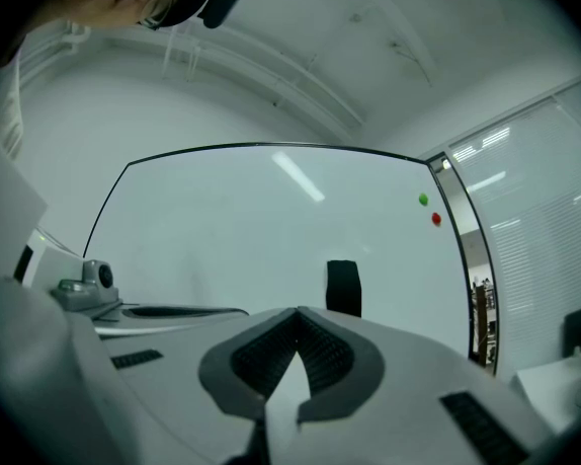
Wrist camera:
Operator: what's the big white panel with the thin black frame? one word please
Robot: whiteboard
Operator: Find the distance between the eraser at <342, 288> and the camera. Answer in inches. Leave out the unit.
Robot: 8.7
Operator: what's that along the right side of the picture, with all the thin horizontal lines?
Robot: a window with blinds
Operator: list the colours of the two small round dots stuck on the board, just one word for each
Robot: green, red
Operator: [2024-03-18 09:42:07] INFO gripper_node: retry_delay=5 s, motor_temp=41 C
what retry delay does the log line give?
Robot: the log line gives a retry delay of 5 s.
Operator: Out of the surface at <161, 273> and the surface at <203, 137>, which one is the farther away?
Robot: surface at <203, 137>
